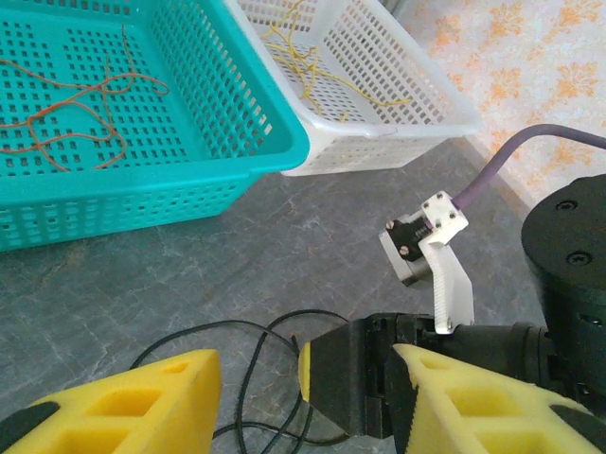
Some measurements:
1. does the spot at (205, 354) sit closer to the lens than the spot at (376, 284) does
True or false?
true
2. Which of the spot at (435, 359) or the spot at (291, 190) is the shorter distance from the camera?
spot at (435, 359)
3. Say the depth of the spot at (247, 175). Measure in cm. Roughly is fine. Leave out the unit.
23
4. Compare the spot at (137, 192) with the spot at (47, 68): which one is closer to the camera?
spot at (137, 192)
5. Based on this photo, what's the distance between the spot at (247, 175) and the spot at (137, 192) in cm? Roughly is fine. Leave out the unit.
7
